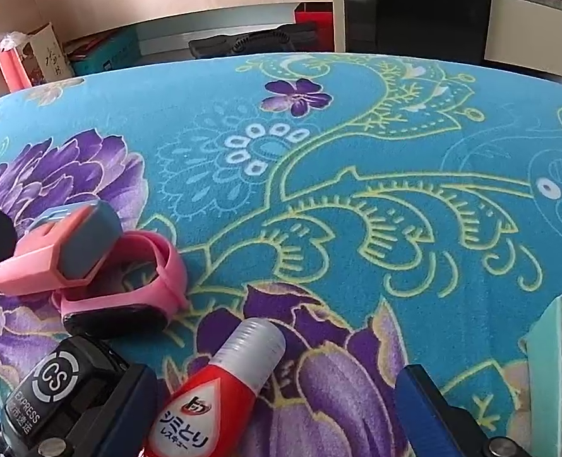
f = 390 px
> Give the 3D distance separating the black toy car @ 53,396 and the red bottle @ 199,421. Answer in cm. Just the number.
4.8
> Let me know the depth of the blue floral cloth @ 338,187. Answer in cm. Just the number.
17.9
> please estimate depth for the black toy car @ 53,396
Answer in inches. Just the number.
3.8
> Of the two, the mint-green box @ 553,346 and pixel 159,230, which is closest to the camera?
mint-green box @ 553,346
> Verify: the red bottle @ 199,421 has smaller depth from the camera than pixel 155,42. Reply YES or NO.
YES.
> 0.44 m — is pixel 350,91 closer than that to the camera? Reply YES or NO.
YES.
